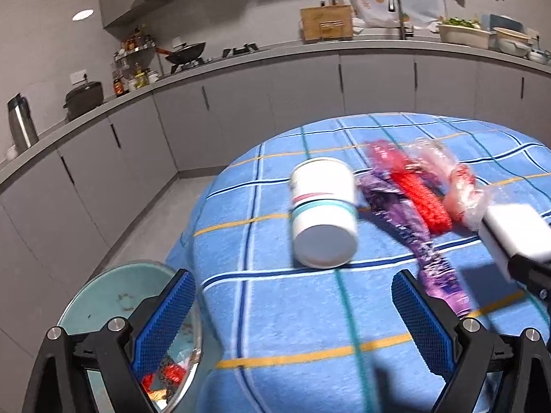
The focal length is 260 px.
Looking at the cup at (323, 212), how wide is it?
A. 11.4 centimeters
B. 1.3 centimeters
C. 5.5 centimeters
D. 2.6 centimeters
C. 5.5 centimeters
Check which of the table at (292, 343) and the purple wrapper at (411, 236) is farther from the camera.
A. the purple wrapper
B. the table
A. the purple wrapper
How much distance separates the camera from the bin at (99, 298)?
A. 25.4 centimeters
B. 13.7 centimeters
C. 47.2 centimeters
A. 25.4 centimeters
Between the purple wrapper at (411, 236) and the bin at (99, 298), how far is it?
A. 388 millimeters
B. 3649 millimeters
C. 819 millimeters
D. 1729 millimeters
A. 388 millimeters
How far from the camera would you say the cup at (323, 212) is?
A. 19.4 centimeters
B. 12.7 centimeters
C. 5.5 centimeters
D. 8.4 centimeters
A. 19.4 centimeters
